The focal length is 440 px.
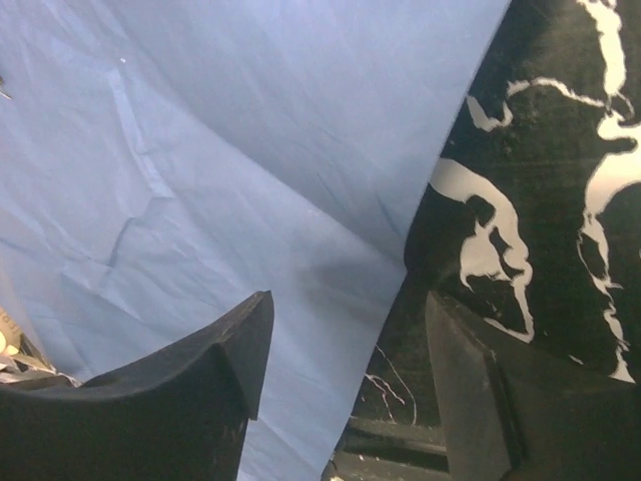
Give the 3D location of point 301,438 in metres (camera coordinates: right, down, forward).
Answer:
(-0.010, 0.110, 0.240)

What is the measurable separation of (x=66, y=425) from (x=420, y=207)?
110mm

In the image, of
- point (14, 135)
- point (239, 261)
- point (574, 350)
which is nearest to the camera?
point (574, 350)

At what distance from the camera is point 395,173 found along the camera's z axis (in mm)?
135

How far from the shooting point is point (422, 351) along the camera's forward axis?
16.5cm

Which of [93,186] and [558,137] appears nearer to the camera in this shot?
[558,137]

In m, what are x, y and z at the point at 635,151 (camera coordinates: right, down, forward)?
(0.074, -0.021, 0.096)

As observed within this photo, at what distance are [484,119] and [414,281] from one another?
6.1 cm

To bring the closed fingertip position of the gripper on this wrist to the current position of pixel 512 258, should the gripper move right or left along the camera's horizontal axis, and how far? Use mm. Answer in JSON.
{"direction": "right", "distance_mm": 53}

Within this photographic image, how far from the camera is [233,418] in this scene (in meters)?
0.101

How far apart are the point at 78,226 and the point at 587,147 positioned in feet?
0.899

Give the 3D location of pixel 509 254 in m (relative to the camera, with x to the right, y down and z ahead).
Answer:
(0.057, 0.004, 0.126)

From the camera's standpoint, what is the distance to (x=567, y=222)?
0.112 metres

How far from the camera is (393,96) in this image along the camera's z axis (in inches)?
4.90

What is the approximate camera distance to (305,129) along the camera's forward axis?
0.477ft

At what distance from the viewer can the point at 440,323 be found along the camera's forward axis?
122 millimetres

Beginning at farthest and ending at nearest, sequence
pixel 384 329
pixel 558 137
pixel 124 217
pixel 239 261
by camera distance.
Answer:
pixel 124 217 > pixel 239 261 > pixel 384 329 > pixel 558 137

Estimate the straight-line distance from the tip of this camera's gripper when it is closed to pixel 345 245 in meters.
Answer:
0.022

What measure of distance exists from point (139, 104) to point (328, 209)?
0.308 feet

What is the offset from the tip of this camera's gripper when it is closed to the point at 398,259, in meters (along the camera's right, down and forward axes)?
(0.023, -0.013, 0.002)

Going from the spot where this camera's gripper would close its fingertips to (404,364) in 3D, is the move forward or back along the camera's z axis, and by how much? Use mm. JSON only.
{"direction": "forward", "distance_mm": 24}

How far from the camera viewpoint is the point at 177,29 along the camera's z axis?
0.152 m

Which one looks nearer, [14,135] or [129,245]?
[129,245]

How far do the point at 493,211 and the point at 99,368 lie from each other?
34.4cm

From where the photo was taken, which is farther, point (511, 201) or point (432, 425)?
point (432, 425)

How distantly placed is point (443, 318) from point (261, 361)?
0.179ft

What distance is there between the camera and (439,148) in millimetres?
124
